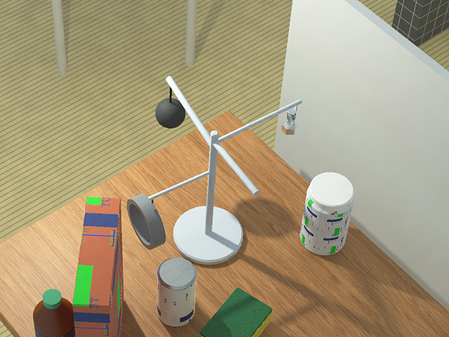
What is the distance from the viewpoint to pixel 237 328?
6.422 feet

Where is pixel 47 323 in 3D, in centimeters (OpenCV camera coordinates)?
(-28.2, 24.6, 184.3)

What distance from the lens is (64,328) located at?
1.851 m

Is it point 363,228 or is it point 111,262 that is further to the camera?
point 363,228

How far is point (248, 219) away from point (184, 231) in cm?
12.7

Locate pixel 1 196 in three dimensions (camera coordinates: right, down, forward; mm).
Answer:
(-600, 77, 3117)

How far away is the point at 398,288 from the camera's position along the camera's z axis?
2074 millimetres

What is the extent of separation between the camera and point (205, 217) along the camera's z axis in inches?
84.12

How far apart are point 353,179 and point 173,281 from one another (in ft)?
2.014

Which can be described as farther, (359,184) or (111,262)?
(359,184)

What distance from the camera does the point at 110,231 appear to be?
176.9 centimetres

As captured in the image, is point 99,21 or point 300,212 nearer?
point 300,212

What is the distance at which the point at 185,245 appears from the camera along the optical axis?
6.872ft

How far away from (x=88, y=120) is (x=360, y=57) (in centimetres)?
131.5

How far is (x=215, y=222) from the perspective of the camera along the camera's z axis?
213.2 cm

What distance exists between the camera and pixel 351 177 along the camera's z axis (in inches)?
94.18

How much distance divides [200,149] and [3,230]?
38.23 inches

